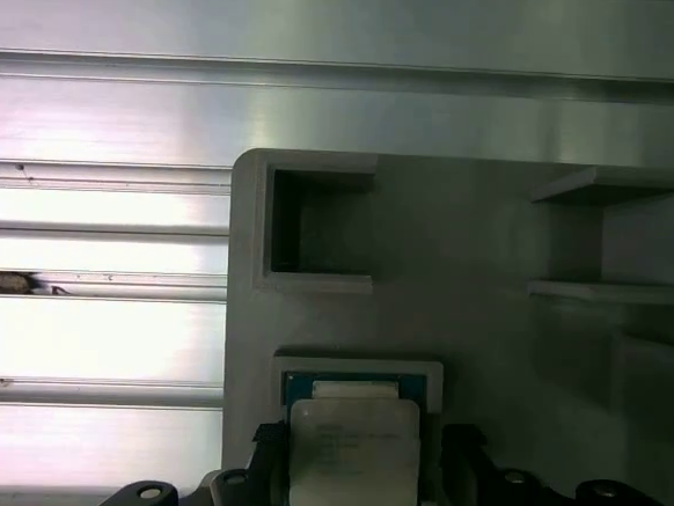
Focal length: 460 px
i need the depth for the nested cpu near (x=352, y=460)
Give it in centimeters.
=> 14.8
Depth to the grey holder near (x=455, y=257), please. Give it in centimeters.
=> 16.3
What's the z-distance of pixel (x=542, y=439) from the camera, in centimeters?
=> 16.5
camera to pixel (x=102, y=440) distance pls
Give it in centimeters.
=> 16.7
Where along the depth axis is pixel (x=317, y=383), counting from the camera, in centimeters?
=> 15.0
